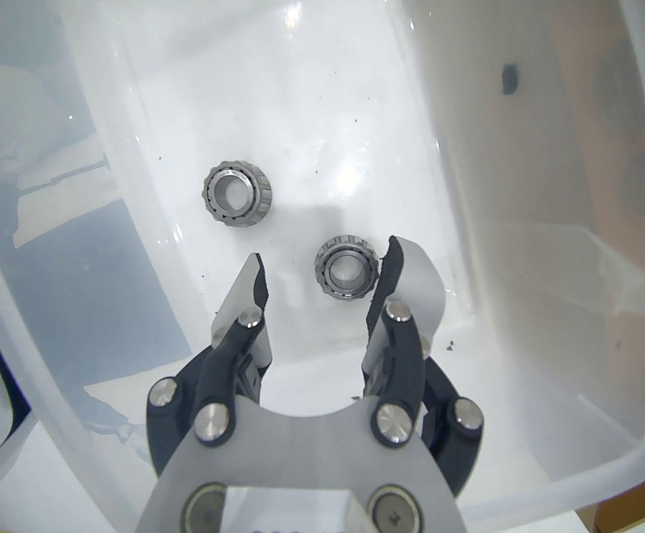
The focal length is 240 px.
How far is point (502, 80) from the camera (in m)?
0.085
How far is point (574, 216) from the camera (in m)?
0.077
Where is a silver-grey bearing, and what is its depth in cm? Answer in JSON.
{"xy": [256, 206], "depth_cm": 13.7}
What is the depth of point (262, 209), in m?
0.141
